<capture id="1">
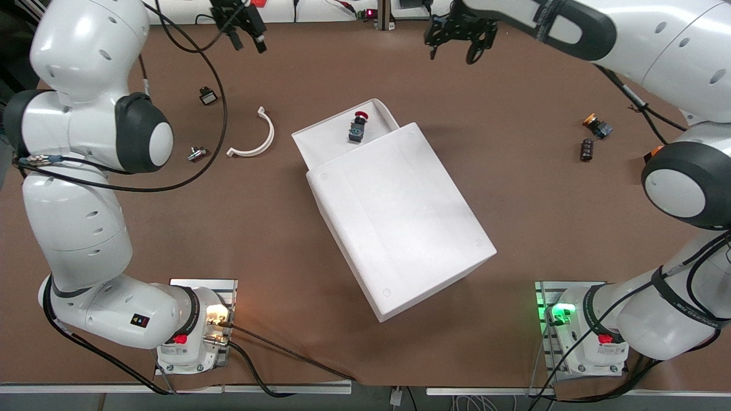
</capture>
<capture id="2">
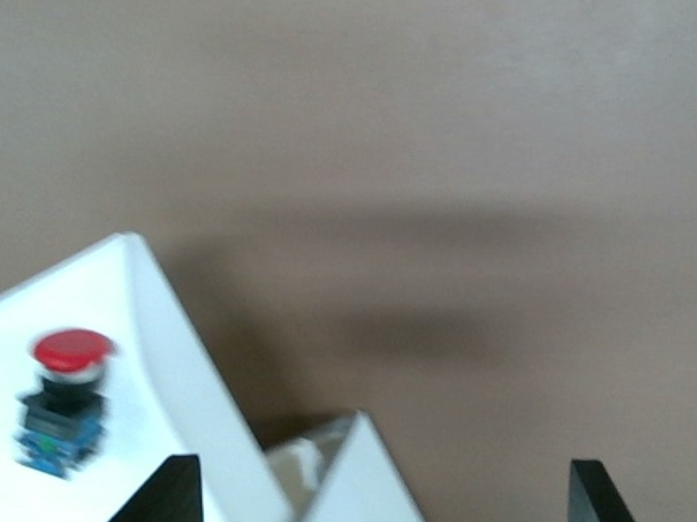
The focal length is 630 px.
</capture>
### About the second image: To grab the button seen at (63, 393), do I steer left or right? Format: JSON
{"estimate": "left"}

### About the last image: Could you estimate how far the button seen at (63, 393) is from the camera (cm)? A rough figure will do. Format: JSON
{"estimate_cm": 35}

